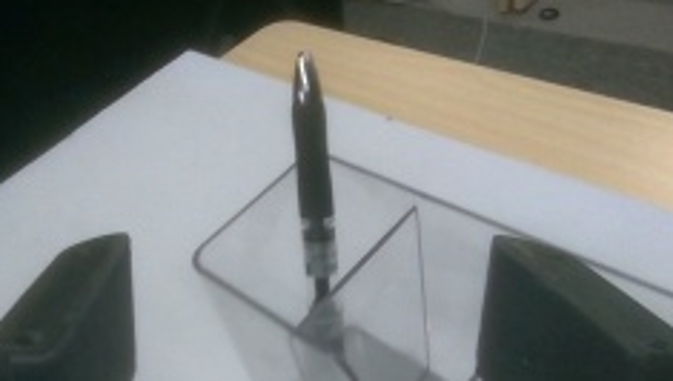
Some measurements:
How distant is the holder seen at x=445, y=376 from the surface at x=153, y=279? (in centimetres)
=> 16.3 cm
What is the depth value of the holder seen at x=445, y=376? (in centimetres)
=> 24.4 cm
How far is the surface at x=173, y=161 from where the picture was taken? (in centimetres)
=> 39.7 cm
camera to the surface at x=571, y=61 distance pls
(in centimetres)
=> 156.7 cm
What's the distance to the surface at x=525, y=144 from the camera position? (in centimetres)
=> 39.5 cm
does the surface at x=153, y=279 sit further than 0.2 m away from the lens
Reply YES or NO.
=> YES
